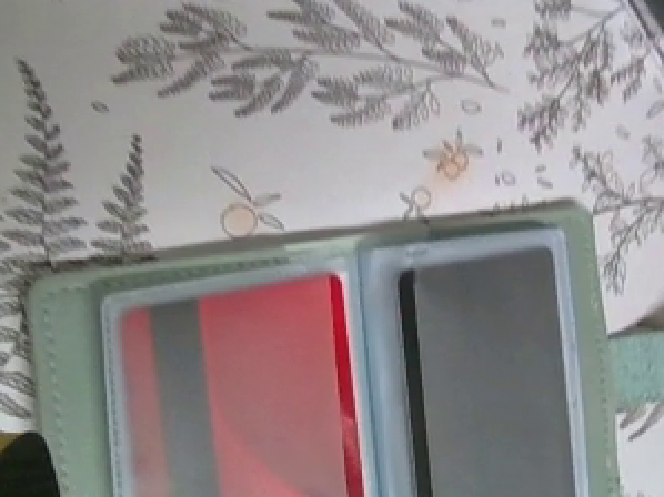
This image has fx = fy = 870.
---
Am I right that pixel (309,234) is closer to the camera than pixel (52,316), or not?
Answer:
no
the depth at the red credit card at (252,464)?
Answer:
20.0 centimetres
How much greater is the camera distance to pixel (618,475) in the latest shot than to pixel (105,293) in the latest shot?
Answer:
7.6 centimetres
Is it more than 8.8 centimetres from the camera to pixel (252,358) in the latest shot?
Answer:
yes
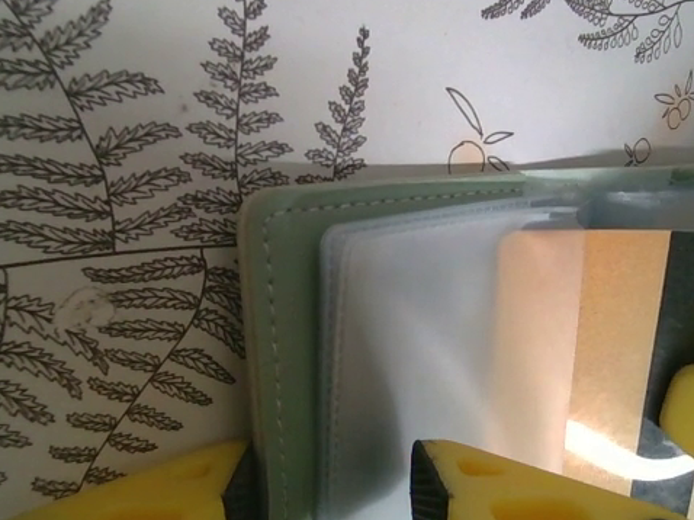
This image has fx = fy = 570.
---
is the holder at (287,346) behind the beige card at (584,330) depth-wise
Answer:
no
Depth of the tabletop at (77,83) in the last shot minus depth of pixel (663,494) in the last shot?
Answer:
-6.9 centimetres
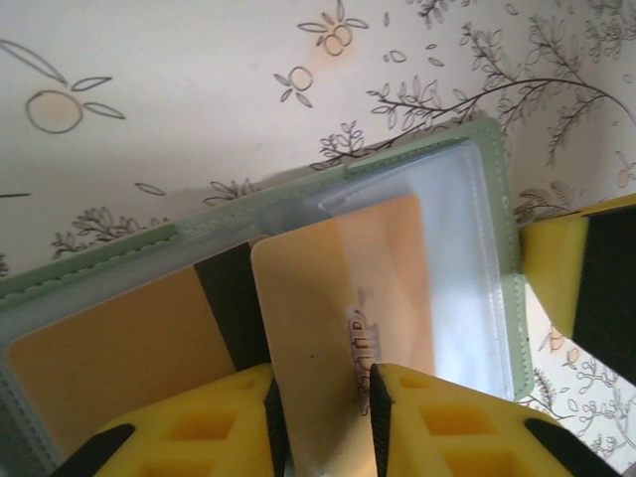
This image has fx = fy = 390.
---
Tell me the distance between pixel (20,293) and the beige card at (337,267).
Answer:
6.4 centimetres
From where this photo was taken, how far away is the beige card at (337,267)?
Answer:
9.2 centimetres
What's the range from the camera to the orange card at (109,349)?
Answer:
7.7 centimetres
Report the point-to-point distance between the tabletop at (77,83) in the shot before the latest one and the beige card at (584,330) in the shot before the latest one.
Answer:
10.2 centimetres
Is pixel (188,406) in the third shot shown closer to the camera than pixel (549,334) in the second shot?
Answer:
yes
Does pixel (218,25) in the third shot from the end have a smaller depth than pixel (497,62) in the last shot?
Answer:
no
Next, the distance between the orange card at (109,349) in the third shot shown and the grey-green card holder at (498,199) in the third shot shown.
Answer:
12.3 centimetres
